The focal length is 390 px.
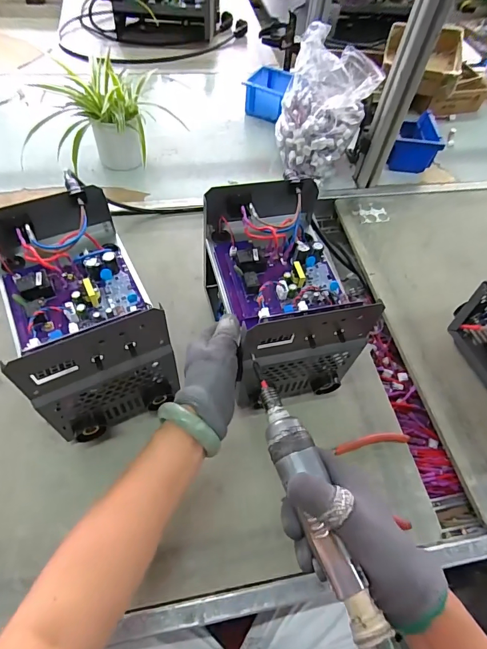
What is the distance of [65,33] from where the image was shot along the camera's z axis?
1.080 metres

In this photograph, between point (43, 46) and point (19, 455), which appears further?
point (43, 46)

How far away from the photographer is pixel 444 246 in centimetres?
75.7

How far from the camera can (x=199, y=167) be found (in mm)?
804

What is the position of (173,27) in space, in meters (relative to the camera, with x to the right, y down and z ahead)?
(-0.192, -0.815, 1.077)

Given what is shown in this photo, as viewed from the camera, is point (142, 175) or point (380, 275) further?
point (142, 175)

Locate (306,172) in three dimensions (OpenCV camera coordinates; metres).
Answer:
(0.124, -0.302, 0.778)

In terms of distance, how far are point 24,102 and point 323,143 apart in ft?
2.208

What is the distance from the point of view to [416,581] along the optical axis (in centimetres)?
29.5

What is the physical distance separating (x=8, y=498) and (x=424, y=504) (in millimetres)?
495

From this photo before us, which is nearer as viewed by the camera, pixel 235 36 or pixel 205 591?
pixel 205 591

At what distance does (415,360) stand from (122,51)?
3.623 ft

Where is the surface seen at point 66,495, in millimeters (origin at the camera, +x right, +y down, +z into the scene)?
(-211, 204, 467)

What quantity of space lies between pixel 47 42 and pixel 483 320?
1380mm

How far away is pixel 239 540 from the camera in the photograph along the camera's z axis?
1.462 feet

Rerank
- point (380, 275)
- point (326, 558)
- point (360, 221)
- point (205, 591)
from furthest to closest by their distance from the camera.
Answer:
point (360, 221)
point (380, 275)
point (205, 591)
point (326, 558)

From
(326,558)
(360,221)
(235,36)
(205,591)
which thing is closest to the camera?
(326,558)

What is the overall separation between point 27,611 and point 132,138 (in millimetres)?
708

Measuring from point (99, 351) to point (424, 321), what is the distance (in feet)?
1.646

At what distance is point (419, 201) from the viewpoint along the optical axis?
800mm

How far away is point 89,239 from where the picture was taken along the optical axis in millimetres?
476

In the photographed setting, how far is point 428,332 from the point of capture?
2.034ft

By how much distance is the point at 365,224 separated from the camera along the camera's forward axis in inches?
29.63
